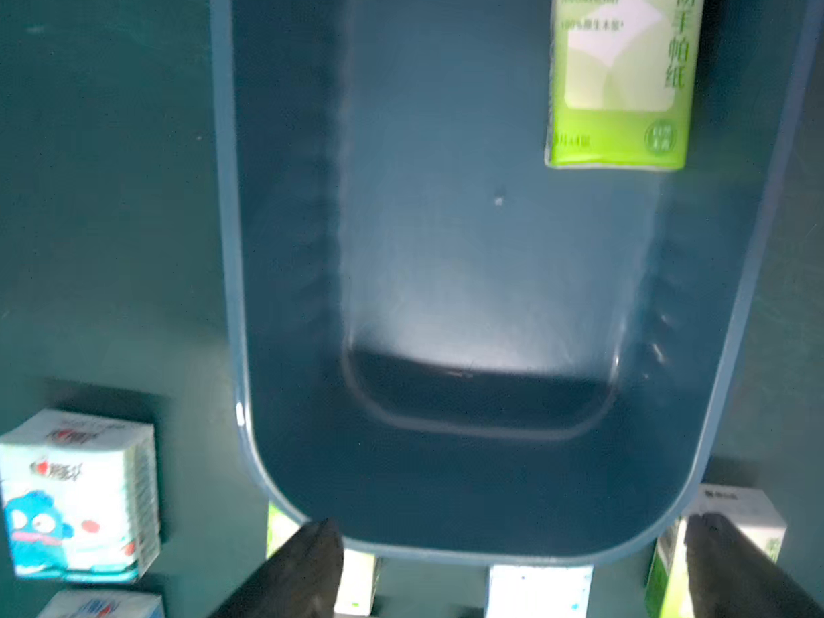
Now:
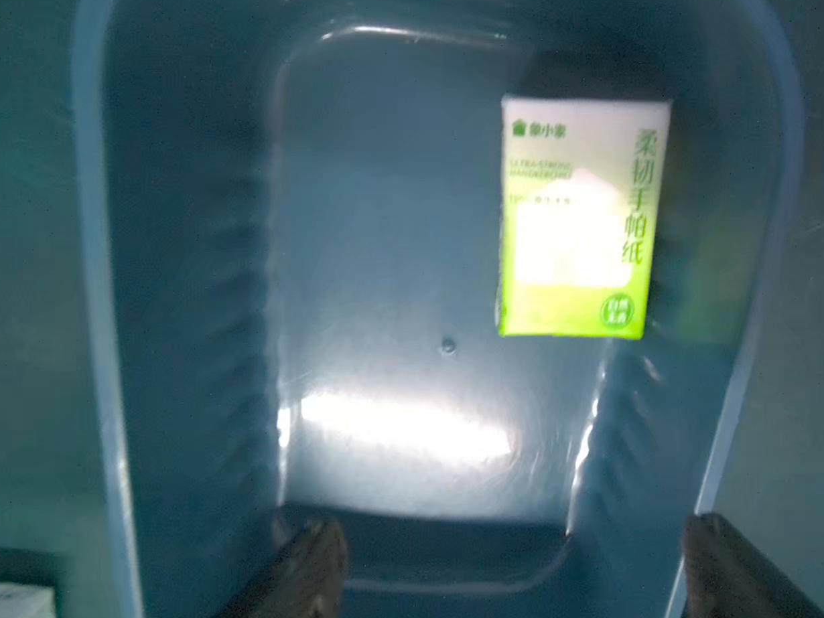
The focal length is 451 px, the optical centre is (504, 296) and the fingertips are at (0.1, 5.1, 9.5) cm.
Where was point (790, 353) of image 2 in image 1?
out of view
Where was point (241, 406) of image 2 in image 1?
[316, 249]
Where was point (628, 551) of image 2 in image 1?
[665, 405]
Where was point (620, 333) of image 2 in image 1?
[664, 162]
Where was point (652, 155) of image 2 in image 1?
out of view
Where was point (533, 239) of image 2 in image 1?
[583, 64]
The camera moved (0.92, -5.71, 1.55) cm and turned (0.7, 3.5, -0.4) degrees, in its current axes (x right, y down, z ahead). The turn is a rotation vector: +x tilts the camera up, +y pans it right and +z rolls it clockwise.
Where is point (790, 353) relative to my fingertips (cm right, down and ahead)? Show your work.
Same point in image 1: out of view, so can't triangulate
Depth ≈ 20.1 cm
Right of the camera = (x - centre x) × depth / focal length = (790 - 504) × 20.1 / 451 = 12.7 cm
Down from the camera = (y - centre y) × depth / focal length = (353 - 296) × 20.1 / 451 = 2.5 cm
Offset = (right, down, depth) - fingertips = (12.7, 2.5, 20.1) - (0.1, 5.1, 9.5) = (12.6, -2.6, 10.6) cm
Would closing now pinch that exact spot? no
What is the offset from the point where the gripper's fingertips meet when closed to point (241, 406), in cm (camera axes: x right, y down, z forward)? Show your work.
Same point in image 1: (316, 249)
Lens distortion: small
Without the rotation = (316, 249) rotated by (-0.7, -3.5, 0.4) degrees = (283, 252)
Disparity in y = 252 - 406 = -154 px
Pixels from centre = 252 - 296 = -44 px
Depth = (focal length × move down - pixels from centre × move ahead) / disparity = (451 × (-5.71) - (-44) × 1.55) / (-154) = (-2575.21 - (-68.2)) / (-154) = -2507.01 / (-154) = 16.3 cm
Right of the camera ≈ -9.5 cm
Down from the camera ≈ 3.7 cm
Offset = (right, down, depth) - fingertips = (-9.5, 3.7, 16.3) - (0.1, 5.1, 9.5) = (-9.6, -1.4, 6.8) cm
Would closing now pinch that exact spot? no
